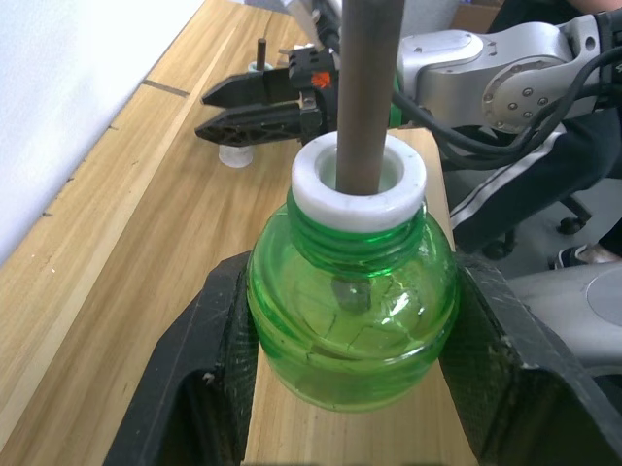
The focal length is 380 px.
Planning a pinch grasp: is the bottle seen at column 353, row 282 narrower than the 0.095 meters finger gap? Yes.
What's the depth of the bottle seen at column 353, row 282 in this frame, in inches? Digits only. 2.6
